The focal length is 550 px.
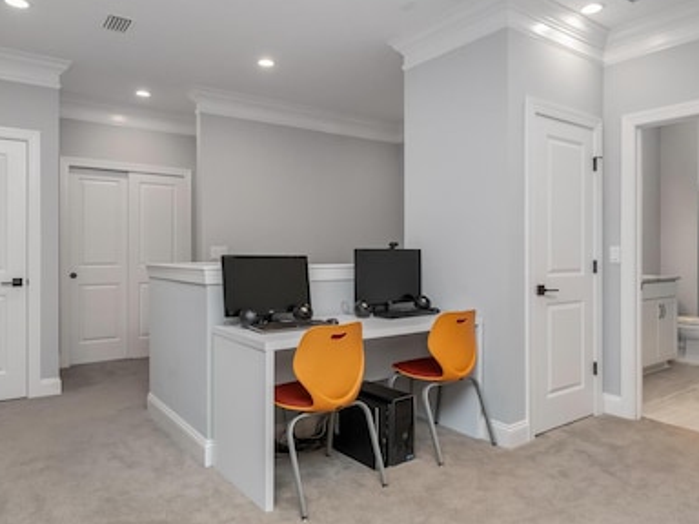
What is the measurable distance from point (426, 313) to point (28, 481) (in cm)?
231

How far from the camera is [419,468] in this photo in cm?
295

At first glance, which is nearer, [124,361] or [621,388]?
[621,388]

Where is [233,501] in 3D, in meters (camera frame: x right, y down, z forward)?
(-0.53, 1.10, 2.62)

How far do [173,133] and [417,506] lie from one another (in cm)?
491

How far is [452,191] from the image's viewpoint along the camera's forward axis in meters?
3.59

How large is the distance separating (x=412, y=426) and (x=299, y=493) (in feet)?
2.82

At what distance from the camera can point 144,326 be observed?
6022 mm

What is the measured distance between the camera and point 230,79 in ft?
15.9

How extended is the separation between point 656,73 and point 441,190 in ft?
5.21

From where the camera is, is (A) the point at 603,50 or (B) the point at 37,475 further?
(A) the point at 603,50

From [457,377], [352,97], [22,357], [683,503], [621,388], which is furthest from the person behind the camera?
[352,97]

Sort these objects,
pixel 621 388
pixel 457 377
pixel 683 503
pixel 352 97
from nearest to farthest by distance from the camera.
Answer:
pixel 683 503
pixel 457 377
pixel 621 388
pixel 352 97

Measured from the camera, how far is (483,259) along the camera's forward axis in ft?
11.1

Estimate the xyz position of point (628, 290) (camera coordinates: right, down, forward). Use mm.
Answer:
(1877, 186, 3652)

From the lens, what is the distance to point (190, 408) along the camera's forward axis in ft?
10.8

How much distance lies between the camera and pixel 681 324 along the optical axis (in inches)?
210

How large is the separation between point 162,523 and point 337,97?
411 cm

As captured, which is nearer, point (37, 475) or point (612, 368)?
point (37, 475)

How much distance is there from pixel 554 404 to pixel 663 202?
12.2ft

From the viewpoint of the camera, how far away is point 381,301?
3465mm

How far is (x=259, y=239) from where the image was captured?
18.4 ft

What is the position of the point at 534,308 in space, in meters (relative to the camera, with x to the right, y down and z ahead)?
(1.14, 0.28, 3.37)
